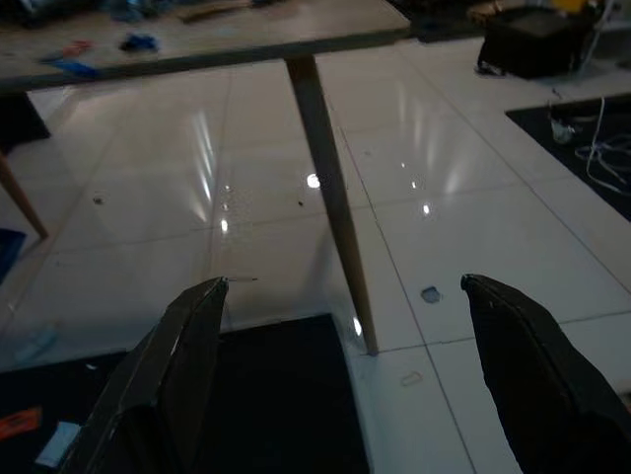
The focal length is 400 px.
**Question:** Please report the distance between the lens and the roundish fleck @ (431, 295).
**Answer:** Depth: 94.5 centimeters.

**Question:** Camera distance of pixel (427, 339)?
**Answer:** Approximately 86.3 centimeters.

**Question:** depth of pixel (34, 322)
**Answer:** 99.8 centimeters.

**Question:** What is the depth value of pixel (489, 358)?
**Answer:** It's 9.2 centimeters away.

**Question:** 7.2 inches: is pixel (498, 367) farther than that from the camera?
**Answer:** No.

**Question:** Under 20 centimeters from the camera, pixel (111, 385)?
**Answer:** Yes.

